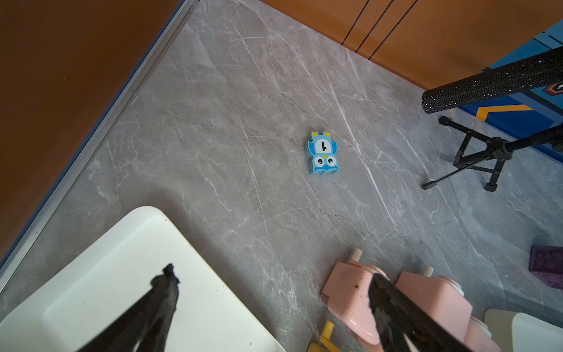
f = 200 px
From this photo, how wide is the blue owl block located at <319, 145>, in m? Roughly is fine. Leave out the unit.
0.05
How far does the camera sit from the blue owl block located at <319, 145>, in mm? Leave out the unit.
342
